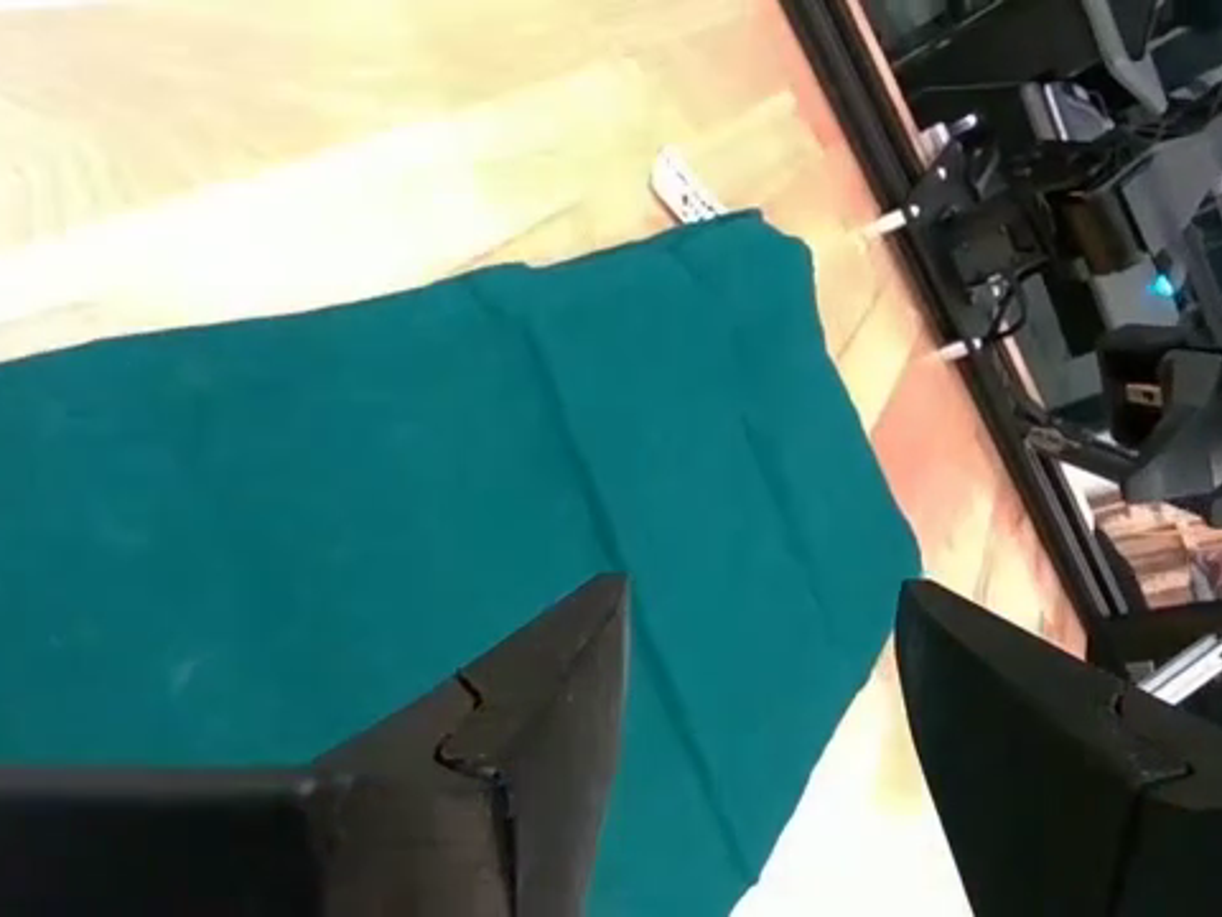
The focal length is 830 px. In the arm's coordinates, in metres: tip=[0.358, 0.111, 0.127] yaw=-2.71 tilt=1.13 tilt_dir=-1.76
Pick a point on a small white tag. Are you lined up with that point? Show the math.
Small white tag: at (688, 187)
Where the gripper would land if it went straight down: (271, 725)
Gap right in the picture ≈ 0.133 m
Gap up in the picture ≈ 0.265 m
Picture right, in the arm's axes = (cos(yaw), sin(yaw)) = (cos(-2.71), sin(-2.71)) = (-0.908, -0.418)
Picture up, in the arm's axes = (-sin(yaw), cos(yaw)) = (0.418, -0.908)
Move = gap right × picture right + gap up × picture up = 0.133 × (-0.908, -0.418) + 0.265 × (0.418, -0.908) = (-0.010, -0.296) m
New position = tip + move = (0.358, 0.111) + (-0.010, -0.296) = (0.348, -0.185) m
Length of the move = √((-0.010)² + (-0.296)²) = 0.296 m
Lined up (within 0.02 m)? 0.296 ≥ 0.02, so no
